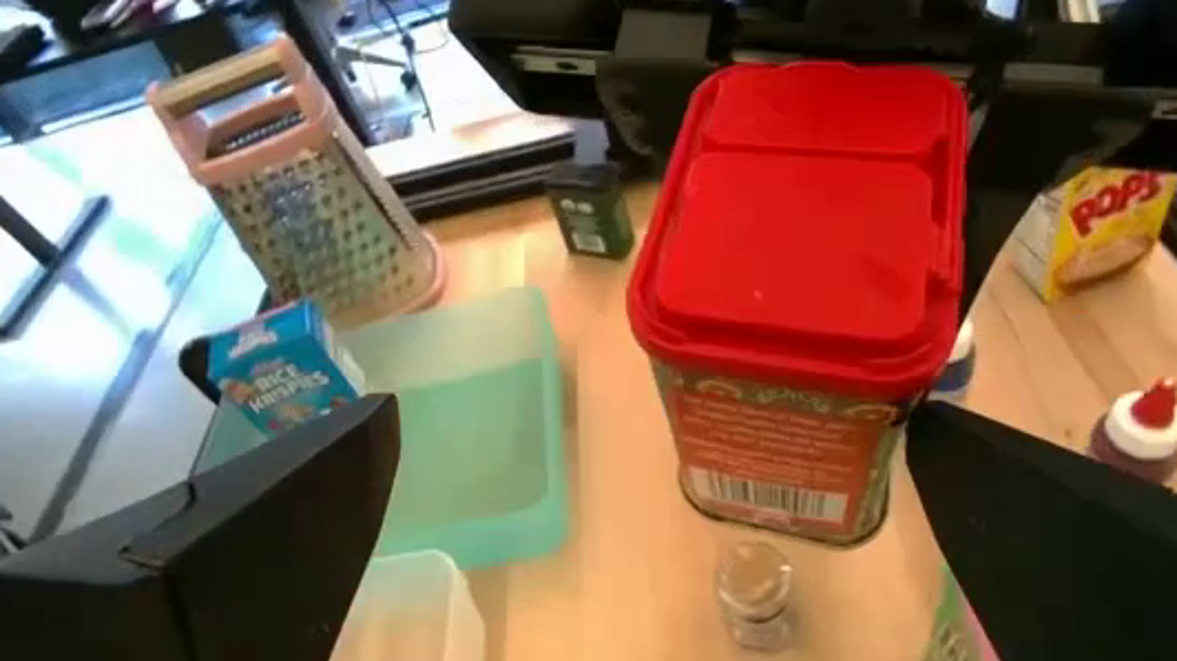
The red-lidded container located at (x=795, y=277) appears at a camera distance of 10.8 centimetres.
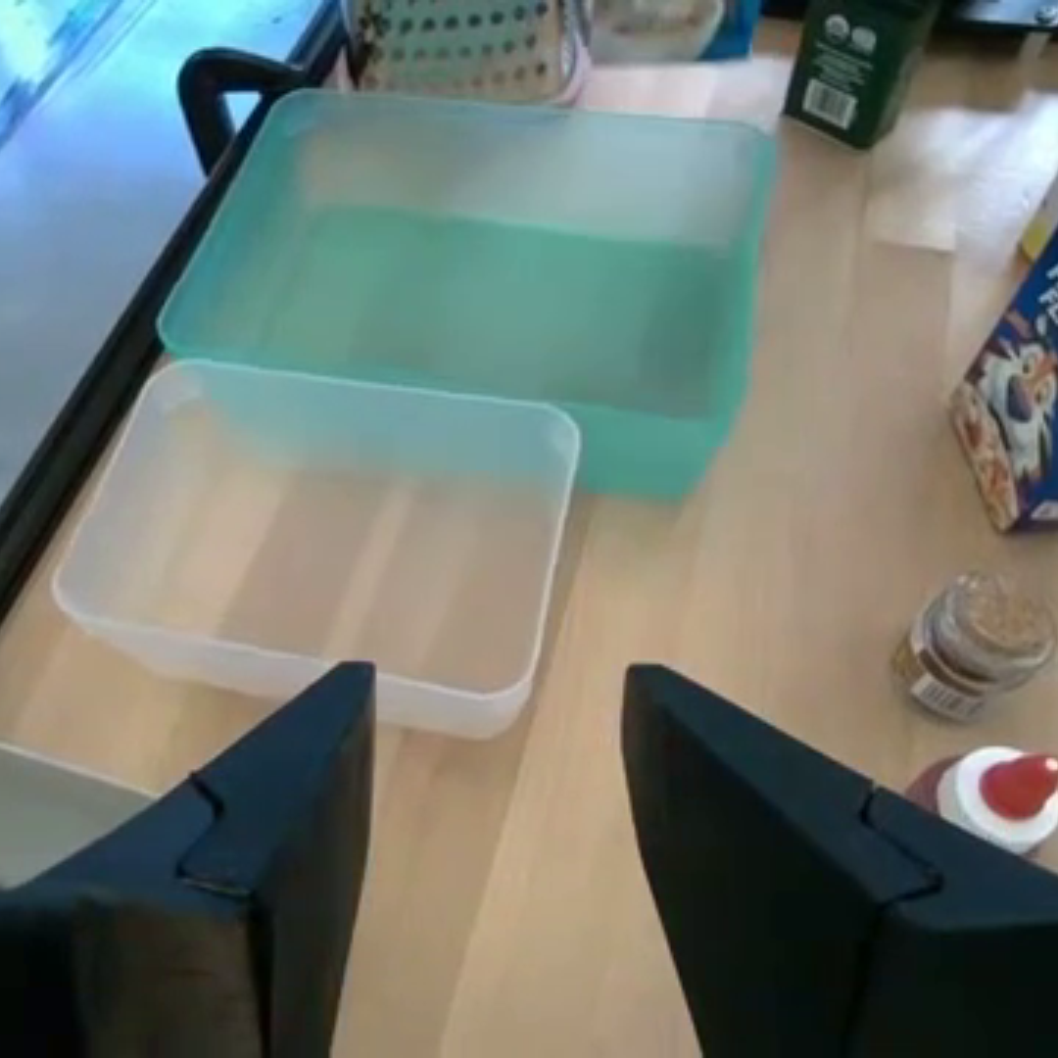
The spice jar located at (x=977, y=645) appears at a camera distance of 32.7 centimetres.
